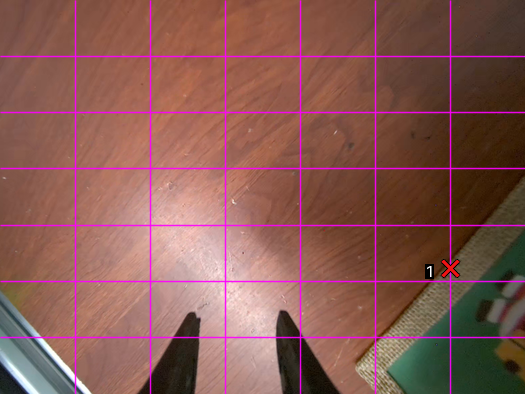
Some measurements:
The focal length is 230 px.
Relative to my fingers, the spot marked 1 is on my right.
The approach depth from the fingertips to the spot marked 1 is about 0.042 m.
